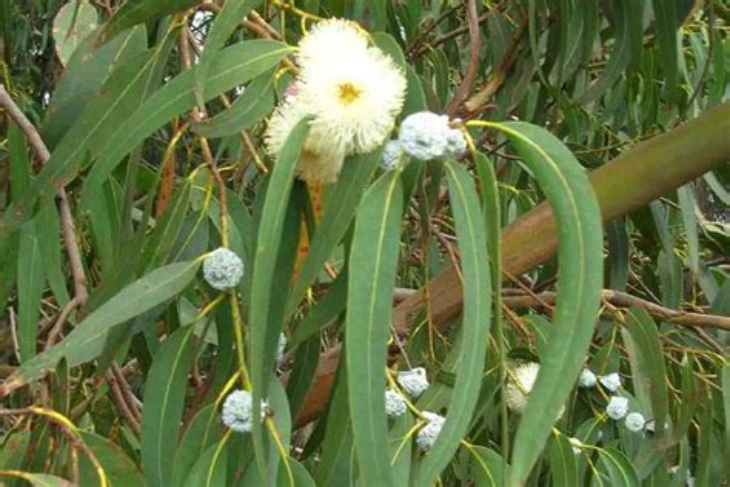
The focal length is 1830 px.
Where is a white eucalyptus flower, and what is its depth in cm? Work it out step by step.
Pixel: (339, 99)
Endpoints: (310, 181), (362, 33)
Size in the image = √((362 - 310)² + (181 - 33)²) = 157 px
Actual size ≈ 8.1 cm
Depth = focal length · actual size / size in the image = 1830 · 8.1 / 157 = 94.4 cm
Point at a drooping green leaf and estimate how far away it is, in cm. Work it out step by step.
Pixel: (268, 268)
Endpoints: (259, 469), (302, 120)
Size in the image = √((302 - 259)² + (469 - 120)²) = 352 px
Actual size ≈ 17.4 cm
Depth = focal length · actual size / size in the image = 1830 · 17.4 / 352 = 90.5 cm
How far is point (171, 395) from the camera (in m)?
1.082
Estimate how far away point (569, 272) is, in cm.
90.6
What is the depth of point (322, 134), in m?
0.937
